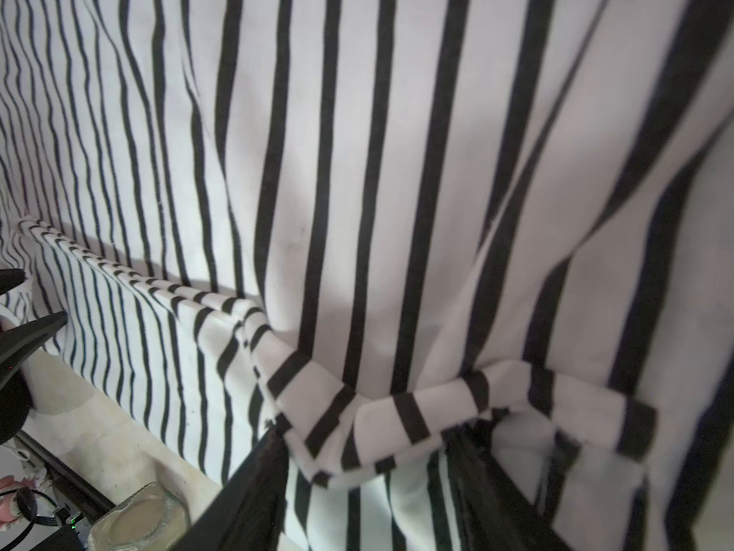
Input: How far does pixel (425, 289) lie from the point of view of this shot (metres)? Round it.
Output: 0.09
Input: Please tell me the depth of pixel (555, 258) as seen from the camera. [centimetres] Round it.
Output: 7
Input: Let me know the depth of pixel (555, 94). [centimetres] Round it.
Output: 6
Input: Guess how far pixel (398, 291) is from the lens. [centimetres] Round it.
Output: 9
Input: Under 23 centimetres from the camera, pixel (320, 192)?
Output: Yes
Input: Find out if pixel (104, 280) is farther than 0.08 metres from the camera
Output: Yes
